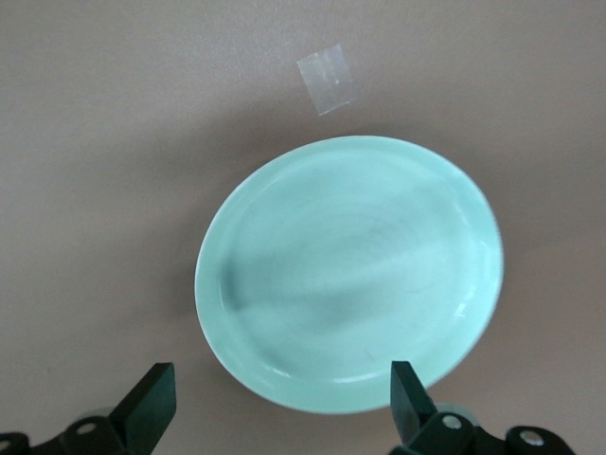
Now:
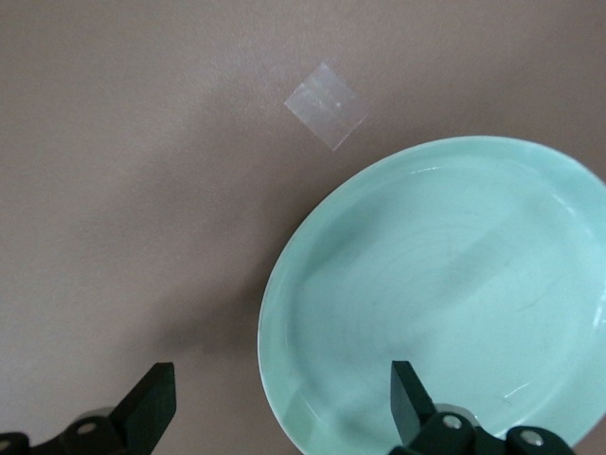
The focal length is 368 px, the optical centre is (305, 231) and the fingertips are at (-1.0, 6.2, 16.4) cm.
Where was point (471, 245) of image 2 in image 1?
[389, 227]
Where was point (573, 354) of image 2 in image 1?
[430, 338]
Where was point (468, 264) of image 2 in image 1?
[382, 242]
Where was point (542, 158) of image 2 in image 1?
[459, 182]
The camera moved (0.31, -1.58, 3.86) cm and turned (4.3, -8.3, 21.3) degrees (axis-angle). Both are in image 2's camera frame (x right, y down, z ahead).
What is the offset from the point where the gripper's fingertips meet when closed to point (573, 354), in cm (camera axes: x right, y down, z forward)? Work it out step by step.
Match in image 1: (430, 338)
Lens distortion: small
Without the rotation = (430, 338) rotated by (-4.3, 8.3, -21.3) degrees = (535, 308)
Parallax in y = 308 − 354 = -46 px
Pixels from centre = 308 − 231 = 77 px
Depth = (focal length × move down − pixels from centre × move ahead) ÷ parallax = (368 × (-1.58) − 77 × 3.86) ÷ (-46) = (-581.44 − 297.22) ÷ (-46) = -878.66 ÷ (-46) = 19.1 cm
Right of the camera = (x − centre x) × depth ÷ focal length = (573 − 305) × 19.1 ÷ 368 = 13.9 cm
Down from the camera = (y − centre y) × depth ÷ focal length = (354 − 231) × 19.1 ÷ 368 = 6.4 cm
From the fingertips = (right, down, depth) − fingertips = (13.9, 6.4, 19.1) − (-1.0, 6.2, 16.4) = (14.9, 0.2, 2.7) cm
Between the fingers? no
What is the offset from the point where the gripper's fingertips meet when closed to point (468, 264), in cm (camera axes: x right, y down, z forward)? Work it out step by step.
Match in image 1: (382, 242)
Lens distortion: small
Without the rotation = (382, 242) rotated by (-4.3, 8.3, -21.3) degrees = (443, 230)
Parallax in y = 230 − 264 = -34 px
Pixels from centre = 230 − 231 = -1 px
Depth = (focal length × move down − pixels from centre × move ahead) ÷ parallax = (368 × (-1.58) − (-1) × 3.86) ÷ (-34) = (-581.44 − (-3.86)) ÷ (-34) = -577.58 ÷ (-34) = 17.0 cm
Right of the camera = (x − centre x) × depth ÷ focal length = (468 − 305) × 17.0 ÷ 368 = 7.5 cm
Down from the camera = (y − centre y) × depth ÷ focal length = (264 − 231) × 17.0 ÷ 368 = 1.5 cm
From the fingertips = (right, down, depth) − fingertips = (7.5, 1.5, 17.0) − (-1.0, 6.2, 16.4) = (8.5, -4.7, 0.6) cm
Between the fingers? no
